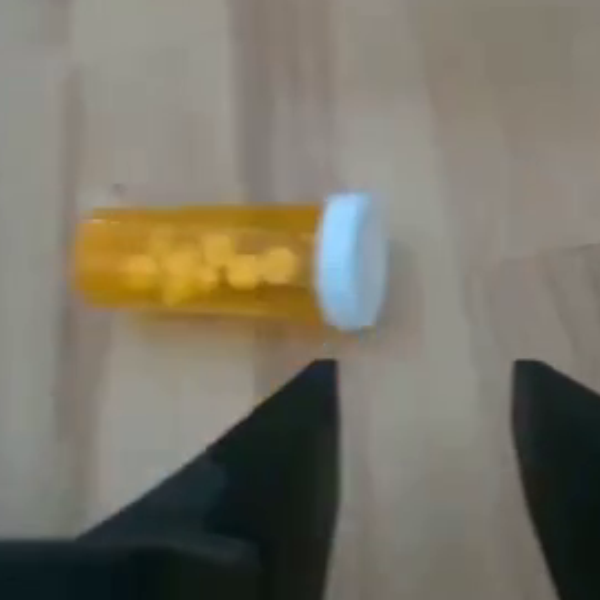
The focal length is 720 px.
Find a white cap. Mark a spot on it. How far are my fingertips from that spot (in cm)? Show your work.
Where the fingertips would meet: pixel (430, 395), depth ≈ 11.0 cm
White cap: pixel (350, 251), depth ≈ 13.5 cm
Ahead = object depth - fingertip depth = 13.5 - 11.0 = 2.5 cm
Right of the fingertips ≈ -1.3 cm
Down from the fingertips ≈ -2.3 cm
Distance = √(ahead² + right² + down²) = √(2.5² + (-1.3)² + (-2.3)²) = 3.6 cm
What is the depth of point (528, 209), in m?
0.154
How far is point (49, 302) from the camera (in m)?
0.173
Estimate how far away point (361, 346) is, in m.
0.151
